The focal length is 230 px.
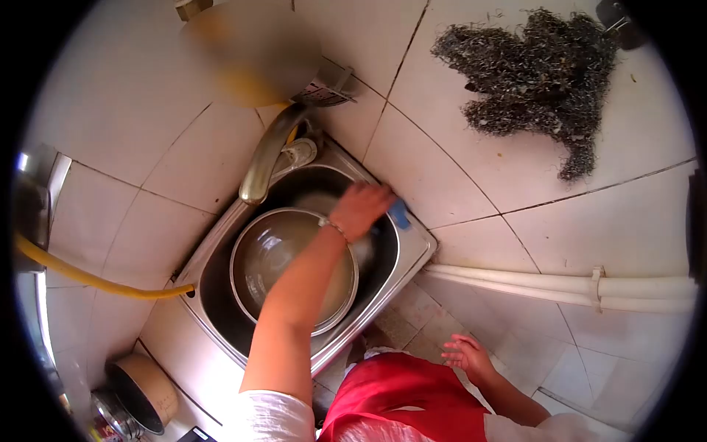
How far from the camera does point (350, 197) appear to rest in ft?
1.348

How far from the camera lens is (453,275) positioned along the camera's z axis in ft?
1.549

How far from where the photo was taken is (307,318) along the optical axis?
28.5 cm

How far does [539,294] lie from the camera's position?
0.247m

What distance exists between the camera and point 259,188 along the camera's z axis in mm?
194

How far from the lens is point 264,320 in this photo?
0.811 feet

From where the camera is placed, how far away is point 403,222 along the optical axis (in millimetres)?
453

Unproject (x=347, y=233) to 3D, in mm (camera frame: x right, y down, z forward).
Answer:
(-23, 12, 412)

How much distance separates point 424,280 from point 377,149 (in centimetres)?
93.0

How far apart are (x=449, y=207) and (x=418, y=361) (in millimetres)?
553

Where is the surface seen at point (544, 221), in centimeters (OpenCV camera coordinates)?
(21.5, -0.6, 19.9)

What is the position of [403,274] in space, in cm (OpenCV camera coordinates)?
(8.9, 10.0, 45.7)

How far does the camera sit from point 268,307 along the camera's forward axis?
26.3 cm

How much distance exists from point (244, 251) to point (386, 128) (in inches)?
16.33

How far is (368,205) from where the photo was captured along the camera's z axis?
0.410 m
